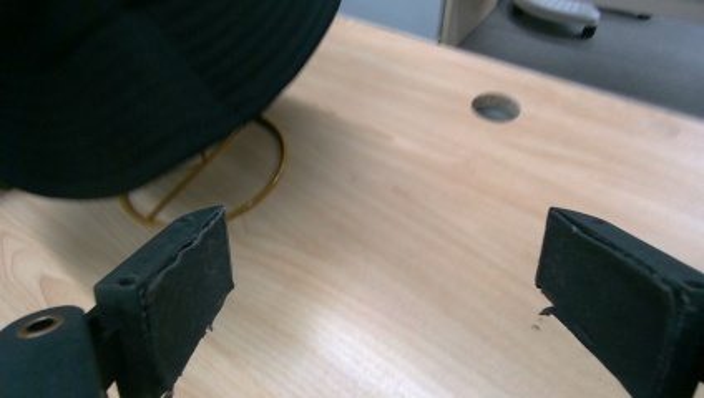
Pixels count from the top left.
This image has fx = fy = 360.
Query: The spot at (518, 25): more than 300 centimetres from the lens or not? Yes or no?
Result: No.
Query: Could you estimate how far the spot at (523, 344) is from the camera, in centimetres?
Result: 22.6 centimetres.
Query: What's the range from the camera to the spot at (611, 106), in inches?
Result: 14.6 inches.
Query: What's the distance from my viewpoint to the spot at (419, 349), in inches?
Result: 9.0 inches.
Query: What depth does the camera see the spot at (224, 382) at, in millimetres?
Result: 221 millimetres.
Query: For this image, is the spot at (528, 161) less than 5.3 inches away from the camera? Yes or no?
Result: No.
